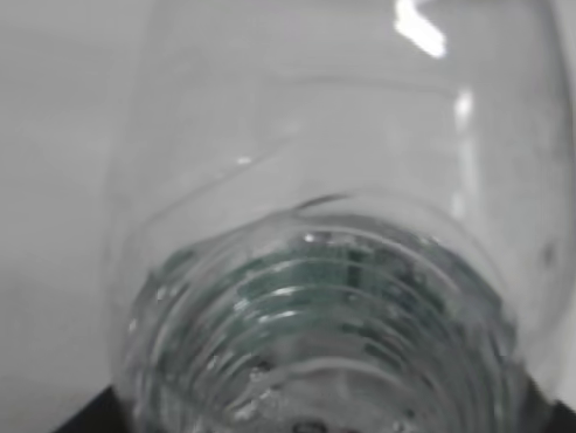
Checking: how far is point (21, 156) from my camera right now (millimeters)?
approx. 216mm
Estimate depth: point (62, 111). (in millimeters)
approx. 237mm
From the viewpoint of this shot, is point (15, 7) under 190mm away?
no
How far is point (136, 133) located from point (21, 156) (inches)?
approx. 1.9in
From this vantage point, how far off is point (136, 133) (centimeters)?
approx. 25.0cm
